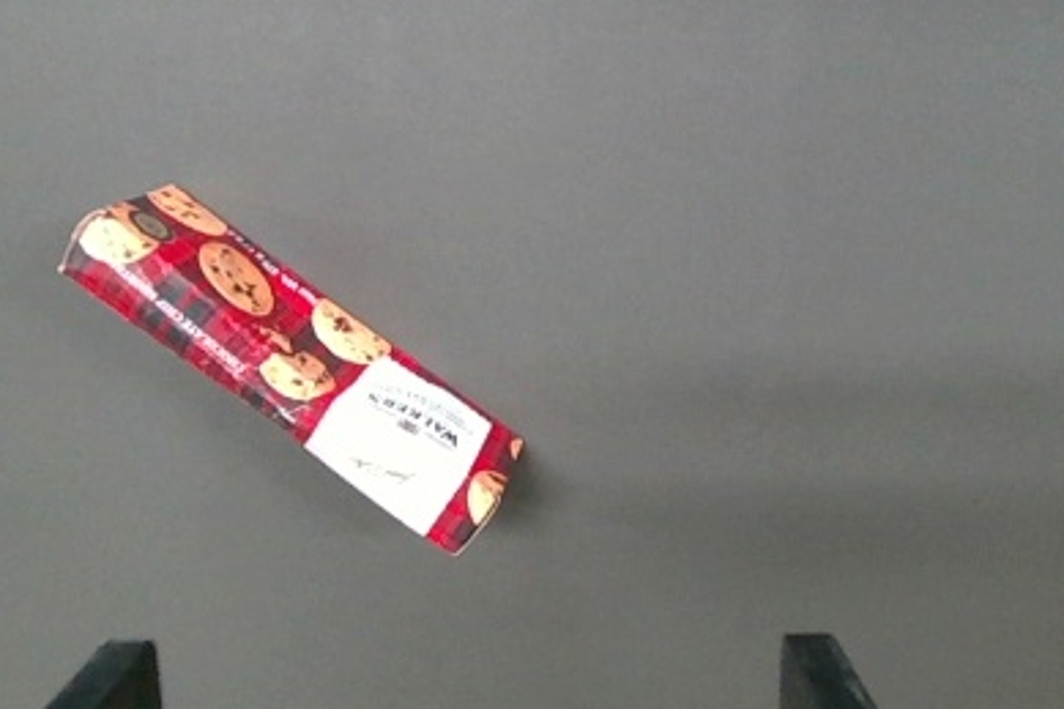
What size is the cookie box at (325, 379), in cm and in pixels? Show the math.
Real size ≈ 24.0 cm
Opposite edges: (95, 210), (497, 505)
Apparent size = √((497 - 95)² + (505 - 210)²) = 499 px
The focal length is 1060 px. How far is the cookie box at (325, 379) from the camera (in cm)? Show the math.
Distance from the camera = focal length × real size / apparent size = 1060 × 24.0 / 499 = 51.0 cm
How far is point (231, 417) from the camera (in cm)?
56.2
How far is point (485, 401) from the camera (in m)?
0.571
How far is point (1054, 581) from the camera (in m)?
0.577
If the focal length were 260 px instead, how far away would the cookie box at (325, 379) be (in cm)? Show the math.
Distance from the camera = focal length × real size / apparent size = 260 × 24.0 / 499 = 12.5 cm
